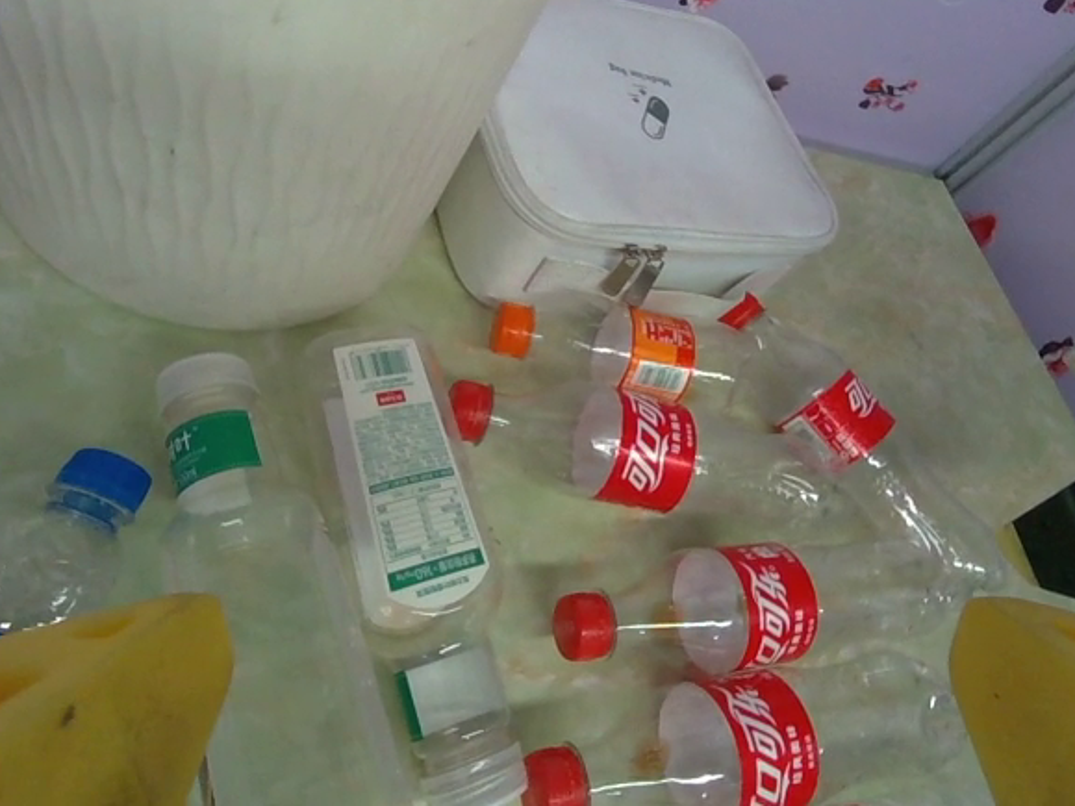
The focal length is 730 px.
Q: Which way, up or down in the image, would the orange-red label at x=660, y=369 have to slide to end up at the bottle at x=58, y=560?
A: down
Q: Is a finger opening of 2 inches wide enough for the smooth red cap at x=586, y=619? Reply YES or NO.
A: YES
Q: Which 3D move takes the bottle at x=58, y=560 to the smooth red cap at x=586, y=619, stated as camera left/right, up/down and forward/back distances?
A: right by 8.3 inches, down by 1.4 inches, forward by 1.5 inches
Q: Which direction, right or left, would a robot push the bottle to get it to the orange-red label?
A: right
